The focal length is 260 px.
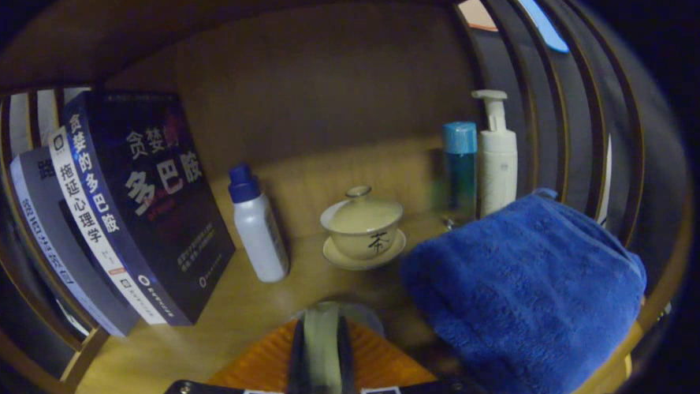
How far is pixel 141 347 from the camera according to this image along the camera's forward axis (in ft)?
0.486

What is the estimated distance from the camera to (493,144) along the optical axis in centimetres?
24.8

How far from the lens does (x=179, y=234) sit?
0.212 meters

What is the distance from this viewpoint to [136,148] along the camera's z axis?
0.169m

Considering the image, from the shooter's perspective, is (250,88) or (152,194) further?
(250,88)

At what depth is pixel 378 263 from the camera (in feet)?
0.774

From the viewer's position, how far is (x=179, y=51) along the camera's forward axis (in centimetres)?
23.0

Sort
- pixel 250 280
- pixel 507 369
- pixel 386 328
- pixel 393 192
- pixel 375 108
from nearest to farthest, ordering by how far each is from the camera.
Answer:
pixel 507 369, pixel 386 328, pixel 250 280, pixel 375 108, pixel 393 192

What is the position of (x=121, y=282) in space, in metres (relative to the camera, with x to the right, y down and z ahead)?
(-0.214, 0.085, 0.157)

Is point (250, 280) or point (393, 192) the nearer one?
point (250, 280)

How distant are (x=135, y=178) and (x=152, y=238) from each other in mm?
63

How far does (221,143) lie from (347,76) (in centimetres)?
18.0

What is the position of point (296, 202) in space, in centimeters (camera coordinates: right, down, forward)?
(-6.9, 0.8, 32.8)

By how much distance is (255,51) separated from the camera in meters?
0.253

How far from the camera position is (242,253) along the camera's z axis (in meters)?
0.321

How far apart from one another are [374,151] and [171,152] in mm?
239

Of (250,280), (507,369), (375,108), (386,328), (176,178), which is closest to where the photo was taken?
(507,369)

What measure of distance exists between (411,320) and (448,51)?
1.197 ft

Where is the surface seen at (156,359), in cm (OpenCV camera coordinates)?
(-17.3, 16.5, 13.6)

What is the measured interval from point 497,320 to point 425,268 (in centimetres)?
6.6

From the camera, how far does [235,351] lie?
0.157 meters

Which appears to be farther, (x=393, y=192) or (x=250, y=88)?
(x=393, y=192)

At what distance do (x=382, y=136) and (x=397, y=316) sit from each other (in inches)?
9.20
